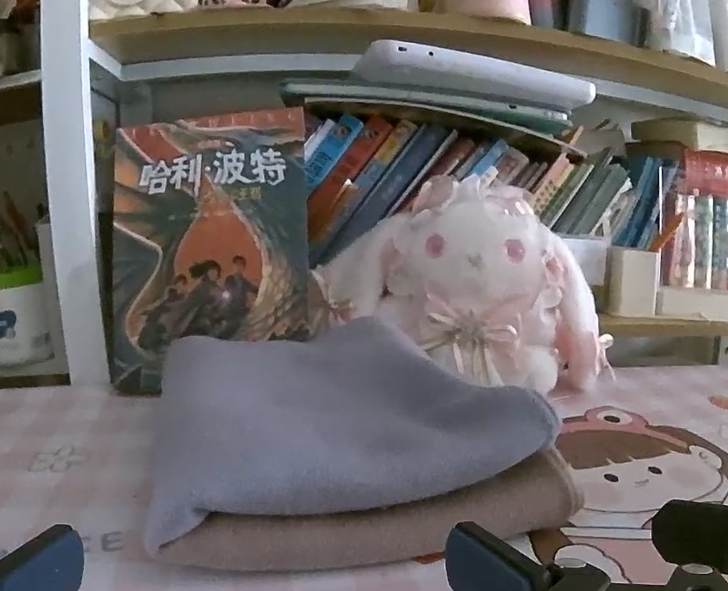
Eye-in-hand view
Question: Need the farther of the point at (713, 279) and the point at (366, 340) from the camera.
Answer: the point at (713, 279)

Question: Judging by depth only, is the point at (142, 227) nearer to the viewer than the point at (623, 443)?
Answer: no

Question: Can you tell how far the point at (187, 273) is from the camera? Round it.
Answer: 45 centimeters

